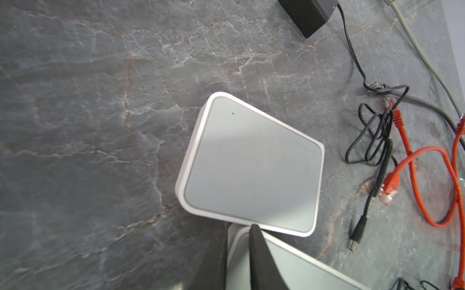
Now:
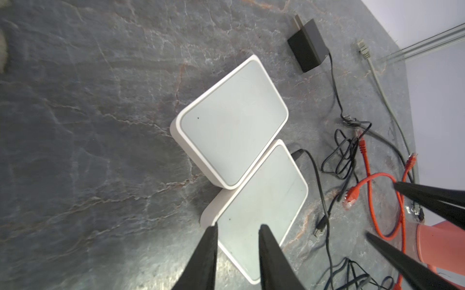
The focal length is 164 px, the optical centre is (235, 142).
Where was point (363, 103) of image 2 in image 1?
[392, 62]
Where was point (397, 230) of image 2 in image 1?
[453, 212]
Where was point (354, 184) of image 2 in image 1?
[392, 169]
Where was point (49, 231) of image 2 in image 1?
out of view
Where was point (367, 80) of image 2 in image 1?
[394, 32]
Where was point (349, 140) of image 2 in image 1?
[380, 115]
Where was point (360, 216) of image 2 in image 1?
[404, 205]
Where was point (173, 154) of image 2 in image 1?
[132, 185]
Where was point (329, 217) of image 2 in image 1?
[362, 217]
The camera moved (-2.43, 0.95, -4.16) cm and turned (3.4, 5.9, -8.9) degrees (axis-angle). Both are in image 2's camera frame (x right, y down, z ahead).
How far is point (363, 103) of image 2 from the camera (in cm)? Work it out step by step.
Same point in image 1: (392, 62)
Lens distortion: small
Without the rotation = (392, 62) rotated by (-3.4, -5.9, 8.9) degrees = (368, 101)
Shift in x = 368 - 363 = 5 px, too small to triangulate
Depth by eye ≈ 33.7 cm
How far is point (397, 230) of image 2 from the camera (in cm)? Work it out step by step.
Same point in image 1: (453, 212)
Lens distortion: small, but non-square pixels can throw off triangulation
Depth by eye ≈ 35.8 cm
